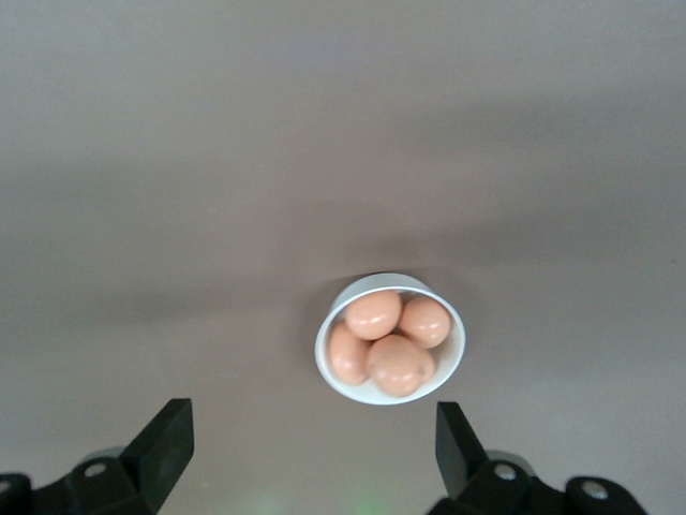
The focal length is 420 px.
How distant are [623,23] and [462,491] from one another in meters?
0.33

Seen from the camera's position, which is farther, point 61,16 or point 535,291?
point 535,291

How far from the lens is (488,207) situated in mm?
333

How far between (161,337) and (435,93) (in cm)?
30.9

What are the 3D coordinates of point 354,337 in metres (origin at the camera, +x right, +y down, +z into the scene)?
(0.007, 0.063, 0.334)

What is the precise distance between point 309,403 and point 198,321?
0.14 metres

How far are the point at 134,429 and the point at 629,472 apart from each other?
54.3 centimetres

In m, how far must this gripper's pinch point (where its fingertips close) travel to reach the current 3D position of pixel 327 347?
0.19

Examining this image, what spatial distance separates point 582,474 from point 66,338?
56.5cm

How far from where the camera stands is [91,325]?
36.6 centimetres

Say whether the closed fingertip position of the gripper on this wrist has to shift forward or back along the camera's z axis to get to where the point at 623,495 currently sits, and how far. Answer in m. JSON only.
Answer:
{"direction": "back", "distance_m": 0.069}

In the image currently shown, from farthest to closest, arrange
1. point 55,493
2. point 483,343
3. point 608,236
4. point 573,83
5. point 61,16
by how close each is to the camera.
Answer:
point 483,343 > point 608,236 > point 573,83 > point 61,16 > point 55,493

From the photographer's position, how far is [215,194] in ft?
1.05

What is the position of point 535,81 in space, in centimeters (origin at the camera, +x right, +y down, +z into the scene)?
(13.5, -12.7, 29.3)

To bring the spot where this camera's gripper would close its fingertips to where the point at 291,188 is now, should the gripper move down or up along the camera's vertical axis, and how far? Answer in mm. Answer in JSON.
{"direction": "up", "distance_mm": 114}

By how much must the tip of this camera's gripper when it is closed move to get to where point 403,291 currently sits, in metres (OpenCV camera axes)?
(0.059, -0.033, 0.181)

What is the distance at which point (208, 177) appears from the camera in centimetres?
31.4

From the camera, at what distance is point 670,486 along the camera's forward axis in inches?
18.67

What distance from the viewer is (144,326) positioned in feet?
1.21

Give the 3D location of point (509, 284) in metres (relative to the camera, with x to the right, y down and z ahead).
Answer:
(0.144, 0.023, 0.363)

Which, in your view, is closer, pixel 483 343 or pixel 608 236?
pixel 608 236

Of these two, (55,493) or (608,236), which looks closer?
(55,493)

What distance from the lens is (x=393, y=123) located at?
303 millimetres

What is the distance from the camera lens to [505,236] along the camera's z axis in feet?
1.13

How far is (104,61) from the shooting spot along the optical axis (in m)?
0.28

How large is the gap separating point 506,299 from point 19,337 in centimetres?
43.7

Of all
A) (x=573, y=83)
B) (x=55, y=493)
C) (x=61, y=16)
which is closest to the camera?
(x=55, y=493)
